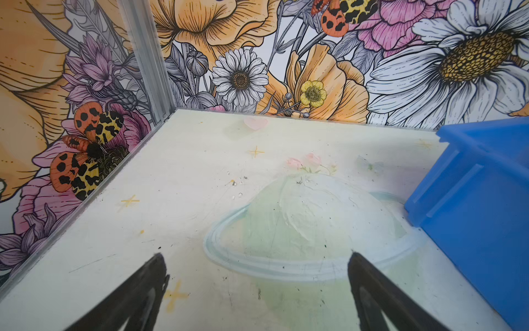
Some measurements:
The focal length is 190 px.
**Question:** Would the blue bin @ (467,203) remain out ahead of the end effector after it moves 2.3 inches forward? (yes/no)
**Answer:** Yes.

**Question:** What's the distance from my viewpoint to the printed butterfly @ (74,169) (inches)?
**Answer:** 11.0

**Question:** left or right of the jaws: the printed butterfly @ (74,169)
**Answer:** left

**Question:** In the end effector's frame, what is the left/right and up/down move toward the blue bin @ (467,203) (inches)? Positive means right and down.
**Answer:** 7.9, 1.1

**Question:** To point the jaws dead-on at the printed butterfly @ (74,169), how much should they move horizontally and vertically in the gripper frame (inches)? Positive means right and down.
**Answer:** -10.8, 2.0

